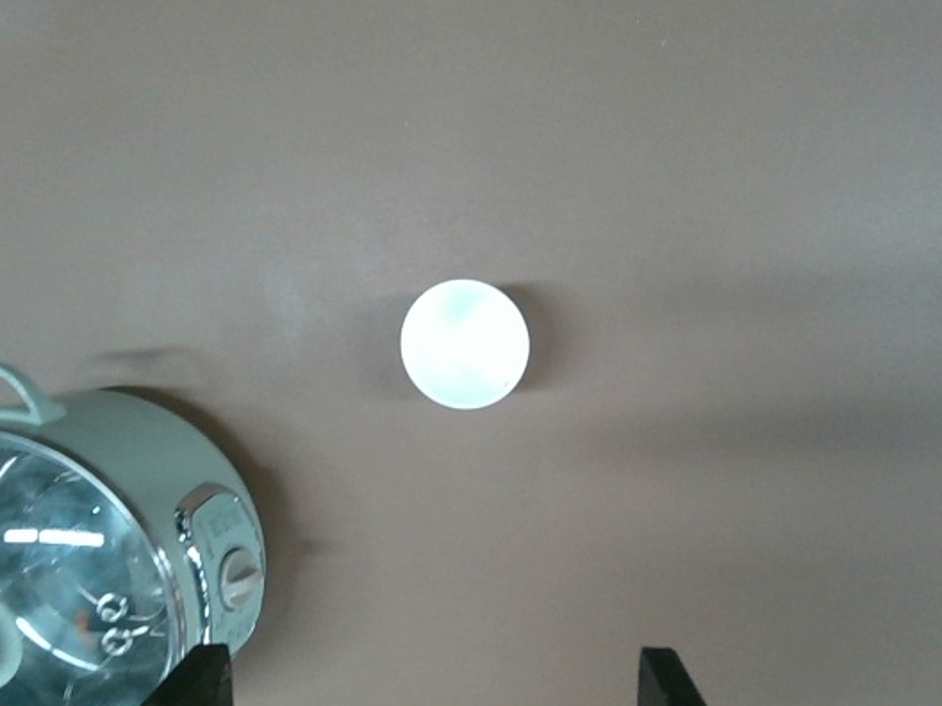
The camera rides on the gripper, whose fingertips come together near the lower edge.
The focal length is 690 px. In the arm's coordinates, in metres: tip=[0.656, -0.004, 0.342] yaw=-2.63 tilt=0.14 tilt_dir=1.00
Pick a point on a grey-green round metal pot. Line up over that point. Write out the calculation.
Grey-green round metal pot: at (82, 535)
Where the gripper would land: (522, 435)
Error right in the picture ≈ -0.310 m
Error up in the picture ≈ -0.061 m
Picture right, in the arm's axes = (cos(yaw), sin(yaw)) = (cos(-2.63), sin(-2.63)) = (-0.872, -0.490)
Picture up, in the arm's axes = (-sin(yaw), cos(yaw)) = (0.490, -0.872)
Move = error right · picture right + error up · picture up = -0.310 · (-0.872, -0.490) + (-0.061) · (0.490, -0.872) = (0.240, 0.205) m
New position = tip + move = (0.656, -0.004) + (0.240, 0.205) = (0.896, 0.201) m
Length of the move = √(0.240² + 0.205²) = 0.316 m
Lined up before the move (within 0.02 m)? 0.316 ≥ 0.02, so no
